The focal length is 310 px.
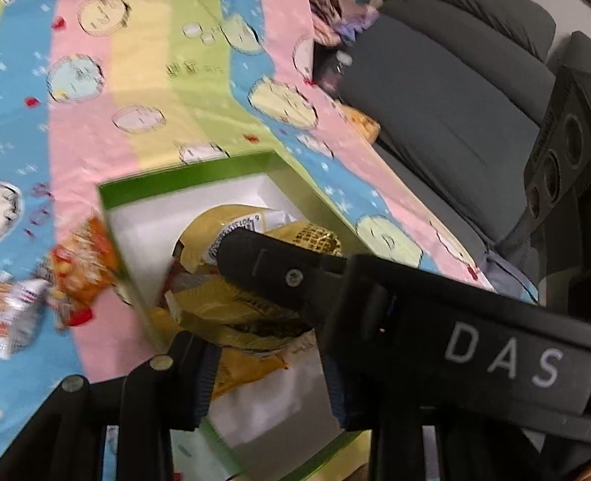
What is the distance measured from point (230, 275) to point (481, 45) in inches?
37.42

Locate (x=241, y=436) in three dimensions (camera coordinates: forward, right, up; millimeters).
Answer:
(193, -38, -148)

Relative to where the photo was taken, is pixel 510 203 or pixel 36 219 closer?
pixel 36 219

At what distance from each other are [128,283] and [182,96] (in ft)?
1.379

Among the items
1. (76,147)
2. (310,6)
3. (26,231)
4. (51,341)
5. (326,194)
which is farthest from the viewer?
(310,6)

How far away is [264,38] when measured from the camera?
0.573m

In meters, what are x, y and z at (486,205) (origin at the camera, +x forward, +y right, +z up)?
(0.609, 0.450, 0.076)

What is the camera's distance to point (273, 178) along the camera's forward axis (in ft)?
1.142

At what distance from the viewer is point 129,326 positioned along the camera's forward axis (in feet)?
0.719

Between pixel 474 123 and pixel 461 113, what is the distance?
0.135ft

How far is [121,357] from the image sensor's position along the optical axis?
200mm

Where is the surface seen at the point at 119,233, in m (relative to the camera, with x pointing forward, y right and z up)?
(0.267, -0.175, 0.006)

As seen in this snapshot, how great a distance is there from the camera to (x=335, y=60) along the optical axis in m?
0.654

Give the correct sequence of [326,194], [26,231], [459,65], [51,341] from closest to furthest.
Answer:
[51,341]
[26,231]
[326,194]
[459,65]

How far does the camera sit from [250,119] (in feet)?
1.682

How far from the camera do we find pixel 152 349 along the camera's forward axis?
21.5 centimetres

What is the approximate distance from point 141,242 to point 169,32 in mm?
443

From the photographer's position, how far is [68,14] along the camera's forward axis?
1.025 feet

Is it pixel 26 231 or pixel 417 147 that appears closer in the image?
pixel 26 231

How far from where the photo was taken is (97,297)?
0.725 ft

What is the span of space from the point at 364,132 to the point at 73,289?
2.073 ft

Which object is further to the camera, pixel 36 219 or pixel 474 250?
pixel 474 250

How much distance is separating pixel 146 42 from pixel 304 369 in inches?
23.07
